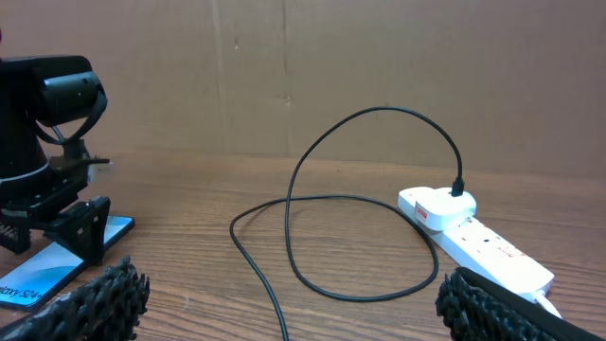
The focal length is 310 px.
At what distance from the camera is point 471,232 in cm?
36.9

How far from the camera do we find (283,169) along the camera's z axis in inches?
24.07

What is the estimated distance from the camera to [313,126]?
625 mm

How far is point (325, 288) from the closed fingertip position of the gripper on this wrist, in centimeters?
25.8

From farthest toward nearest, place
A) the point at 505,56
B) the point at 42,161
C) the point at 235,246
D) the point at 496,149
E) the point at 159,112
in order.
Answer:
the point at 159,112 → the point at 496,149 → the point at 505,56 → the point at 235,246 → the point at 42,161

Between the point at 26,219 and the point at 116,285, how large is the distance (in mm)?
313

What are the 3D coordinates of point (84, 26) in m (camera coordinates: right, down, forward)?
(-0.457, -0.303, 0.644)

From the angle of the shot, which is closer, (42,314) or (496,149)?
(42,314)

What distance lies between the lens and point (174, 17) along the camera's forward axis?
59.7 cm

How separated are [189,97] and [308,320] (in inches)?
20.92

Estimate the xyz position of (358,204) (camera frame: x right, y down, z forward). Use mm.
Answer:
(92, 55, 487)

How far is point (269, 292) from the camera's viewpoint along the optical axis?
319mm

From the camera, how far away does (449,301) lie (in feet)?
0.313

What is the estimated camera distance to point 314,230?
1.402 feet

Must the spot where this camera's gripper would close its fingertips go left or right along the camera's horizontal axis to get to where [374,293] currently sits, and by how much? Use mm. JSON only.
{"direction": "right", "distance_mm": 79}

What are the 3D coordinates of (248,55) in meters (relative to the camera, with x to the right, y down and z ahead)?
(-0.101, -0.221, 0.595)

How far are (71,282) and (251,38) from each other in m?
0.474

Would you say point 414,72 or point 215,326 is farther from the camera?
point 414,72

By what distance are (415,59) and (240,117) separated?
0.359m

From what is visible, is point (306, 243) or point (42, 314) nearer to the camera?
point (42, 314)

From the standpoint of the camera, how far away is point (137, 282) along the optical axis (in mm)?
90

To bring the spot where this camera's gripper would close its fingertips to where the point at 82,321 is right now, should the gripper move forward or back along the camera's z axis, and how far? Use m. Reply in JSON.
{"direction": "back", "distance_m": 0.027}

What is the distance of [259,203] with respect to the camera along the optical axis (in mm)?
496

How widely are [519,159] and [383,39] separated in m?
0.334

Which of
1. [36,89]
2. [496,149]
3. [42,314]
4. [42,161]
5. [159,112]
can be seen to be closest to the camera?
[42,314]

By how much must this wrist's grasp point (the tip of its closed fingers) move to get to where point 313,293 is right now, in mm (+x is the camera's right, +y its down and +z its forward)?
(15, 98, 233)

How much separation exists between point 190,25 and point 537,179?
2.321 feet
